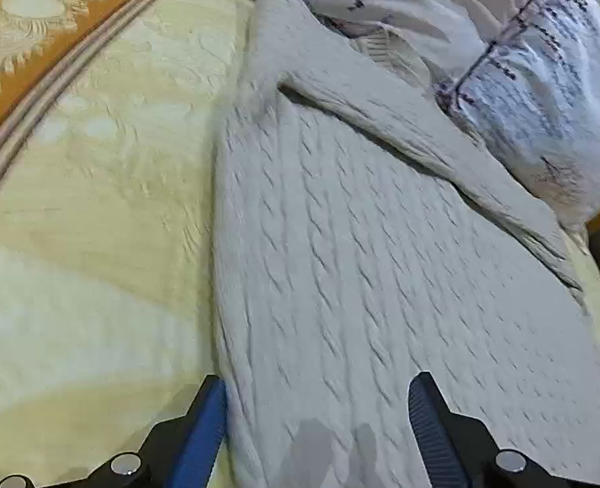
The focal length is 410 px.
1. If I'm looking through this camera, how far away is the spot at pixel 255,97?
about 20.9 centimeters
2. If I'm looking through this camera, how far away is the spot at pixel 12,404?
about 8.3 centimeters
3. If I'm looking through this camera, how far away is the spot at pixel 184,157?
about 17.3 centimeters
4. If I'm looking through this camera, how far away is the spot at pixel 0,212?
about 11.0 centimeters
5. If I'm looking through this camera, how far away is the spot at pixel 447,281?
about 23.3 centimeters
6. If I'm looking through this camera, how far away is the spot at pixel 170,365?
about 11.7 centimeters
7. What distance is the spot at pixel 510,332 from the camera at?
about 25.1 centimeters
